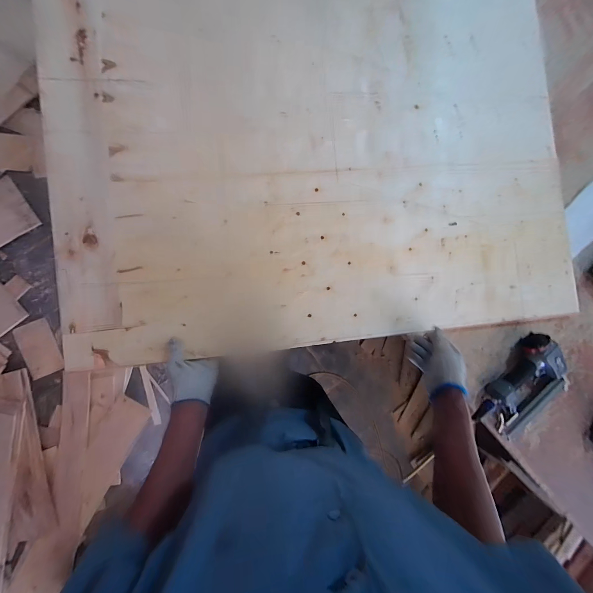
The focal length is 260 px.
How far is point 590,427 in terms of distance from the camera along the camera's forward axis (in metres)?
0.698

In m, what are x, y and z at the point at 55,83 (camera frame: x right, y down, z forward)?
(-0.481, -0.424, 0.527)

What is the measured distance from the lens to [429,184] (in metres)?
0.647

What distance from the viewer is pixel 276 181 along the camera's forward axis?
0.611m

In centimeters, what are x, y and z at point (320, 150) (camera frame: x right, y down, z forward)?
(5.8, -34.8, 62.9)

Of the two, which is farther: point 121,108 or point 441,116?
point 441,116

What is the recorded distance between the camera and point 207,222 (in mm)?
576

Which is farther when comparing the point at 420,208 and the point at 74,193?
the point at 420,208

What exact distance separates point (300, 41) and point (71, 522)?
206.2cm

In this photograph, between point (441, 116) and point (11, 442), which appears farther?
point (11, 442)

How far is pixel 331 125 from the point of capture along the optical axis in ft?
2.080

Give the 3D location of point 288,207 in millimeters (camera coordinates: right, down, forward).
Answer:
(-19, -204, 606)

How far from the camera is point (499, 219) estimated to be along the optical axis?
678 mm

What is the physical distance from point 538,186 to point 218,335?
891 millimetres

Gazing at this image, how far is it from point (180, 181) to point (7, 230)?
52.83 inches

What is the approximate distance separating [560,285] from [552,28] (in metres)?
0.765

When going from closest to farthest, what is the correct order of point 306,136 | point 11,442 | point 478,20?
point 306,136
point 478,20
point 11,442

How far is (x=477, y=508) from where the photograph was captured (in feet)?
1.360

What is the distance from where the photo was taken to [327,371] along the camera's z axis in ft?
1.886

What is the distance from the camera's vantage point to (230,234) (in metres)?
0.583

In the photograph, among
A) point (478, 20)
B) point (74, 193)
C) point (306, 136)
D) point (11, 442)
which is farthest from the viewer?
point (11, 442)

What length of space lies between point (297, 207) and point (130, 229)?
361mm

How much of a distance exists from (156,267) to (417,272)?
1.943 feet
